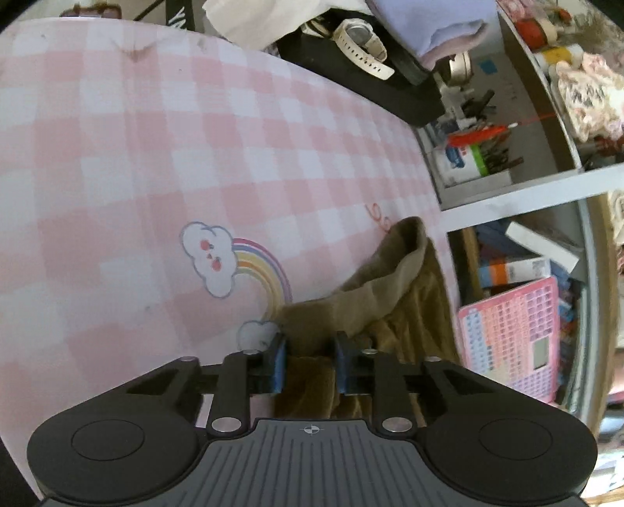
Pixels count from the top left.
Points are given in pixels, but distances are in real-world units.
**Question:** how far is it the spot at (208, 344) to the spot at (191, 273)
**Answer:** Approx. 3.7 cm

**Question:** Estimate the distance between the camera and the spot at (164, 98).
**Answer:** Approx. 13.4 cm

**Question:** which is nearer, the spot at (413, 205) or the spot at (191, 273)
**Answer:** The spot at (191, 273)

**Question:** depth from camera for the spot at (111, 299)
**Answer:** Approx. 10.6 cm

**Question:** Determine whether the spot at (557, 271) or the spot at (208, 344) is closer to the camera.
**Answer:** The spot at (208, 344)

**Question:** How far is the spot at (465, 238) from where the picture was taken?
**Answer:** Approx. 49.4 cm

